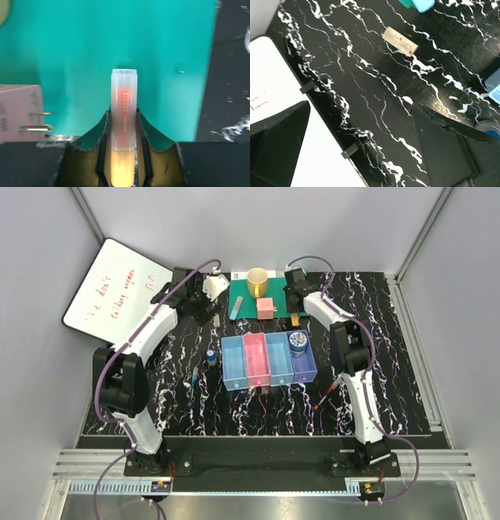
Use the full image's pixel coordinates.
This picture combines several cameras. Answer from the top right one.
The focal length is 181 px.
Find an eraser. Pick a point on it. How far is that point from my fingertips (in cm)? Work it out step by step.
Where the fingertips would meet: at (360, 105), depth ≈ 14.9 cm
Eraser: at (400, 40), depth ≈ 27.2 cm
Ahead = object depth - fingertip depth = 27.2 - 14.9 = 12.3 cm
Right of the fingertips ≈ 5.9 cm
Down from the fingertips ≈ -8.2 cm
Distance = √(ahead² + right² + down²) = √(12.3² + 5.9² + (-8.2)²) = 15.9 cm
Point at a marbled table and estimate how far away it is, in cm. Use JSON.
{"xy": [366, 85], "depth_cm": 32.2}
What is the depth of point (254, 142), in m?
0.075
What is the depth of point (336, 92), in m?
0.355
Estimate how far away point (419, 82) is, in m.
0.280
